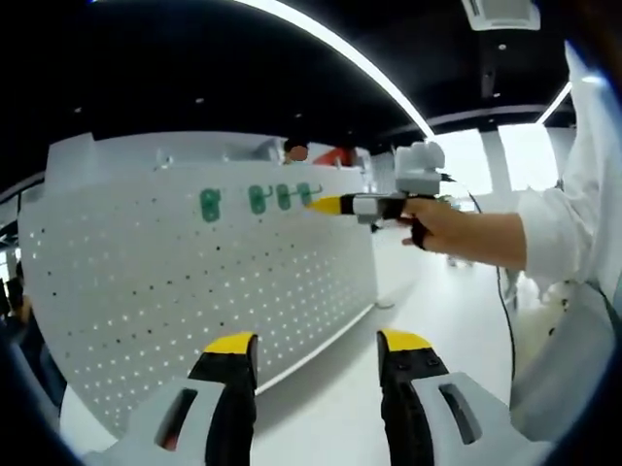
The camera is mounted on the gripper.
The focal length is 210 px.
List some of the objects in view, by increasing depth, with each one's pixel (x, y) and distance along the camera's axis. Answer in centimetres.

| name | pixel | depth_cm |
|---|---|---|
| green pegboard hook | [210, 198] | 25.2 |
| green pegboard hook | [257, 197] | 30.5 |
| green pegboard hook | [283, 193] | 34.0 |
| green pegboard hook | [305, 192] | 37.6 |

